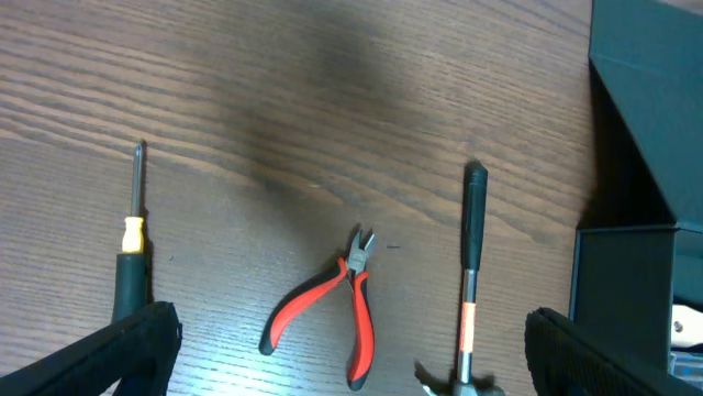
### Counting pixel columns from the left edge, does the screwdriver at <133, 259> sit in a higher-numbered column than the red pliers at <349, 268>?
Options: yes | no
no

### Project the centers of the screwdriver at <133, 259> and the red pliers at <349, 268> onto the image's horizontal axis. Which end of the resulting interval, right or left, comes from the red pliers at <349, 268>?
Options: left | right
right

